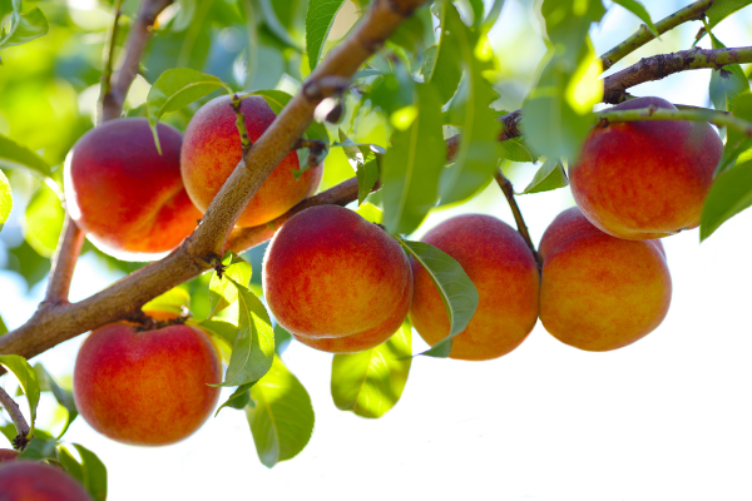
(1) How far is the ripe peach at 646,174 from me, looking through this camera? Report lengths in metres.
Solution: 0.442 m
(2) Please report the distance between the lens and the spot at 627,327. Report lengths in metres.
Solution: 0.504 m
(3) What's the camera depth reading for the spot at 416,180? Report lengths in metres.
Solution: 0.363 m
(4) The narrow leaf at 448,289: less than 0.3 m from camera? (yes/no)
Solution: no
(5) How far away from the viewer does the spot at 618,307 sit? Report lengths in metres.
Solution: 0.500 m
